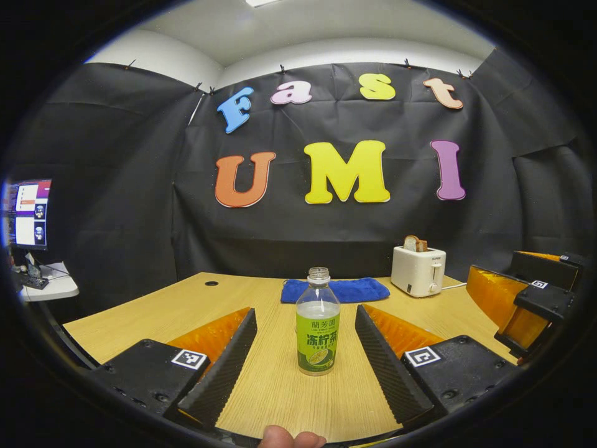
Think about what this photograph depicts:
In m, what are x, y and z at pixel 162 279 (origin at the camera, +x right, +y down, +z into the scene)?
(-0.648, 0.290, 0.749)

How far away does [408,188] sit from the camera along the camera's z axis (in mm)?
692

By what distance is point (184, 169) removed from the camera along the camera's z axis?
888 millimetres

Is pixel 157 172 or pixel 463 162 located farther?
pixel 157 172

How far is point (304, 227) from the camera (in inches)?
30.29

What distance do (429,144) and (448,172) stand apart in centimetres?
16.5

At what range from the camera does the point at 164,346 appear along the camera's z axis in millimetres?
63

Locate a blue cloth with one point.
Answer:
(335, 290)

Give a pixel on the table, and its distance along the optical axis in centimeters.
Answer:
[167,311], 39.1 centimeters

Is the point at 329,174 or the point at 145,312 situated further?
the point at 329,174

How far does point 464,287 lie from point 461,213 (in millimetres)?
363

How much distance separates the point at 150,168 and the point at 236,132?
0.476 m

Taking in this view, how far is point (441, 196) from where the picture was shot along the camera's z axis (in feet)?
2.149

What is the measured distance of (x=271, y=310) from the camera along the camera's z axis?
0.481 meters

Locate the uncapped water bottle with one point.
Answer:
(317, 330)

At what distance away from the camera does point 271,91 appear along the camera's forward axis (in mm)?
859

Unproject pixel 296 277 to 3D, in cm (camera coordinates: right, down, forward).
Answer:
(-1.0, 24.3, 77.3)

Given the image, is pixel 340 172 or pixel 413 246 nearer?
pixel 413 246

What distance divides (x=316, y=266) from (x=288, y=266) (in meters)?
0.115

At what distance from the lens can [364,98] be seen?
2.412ft
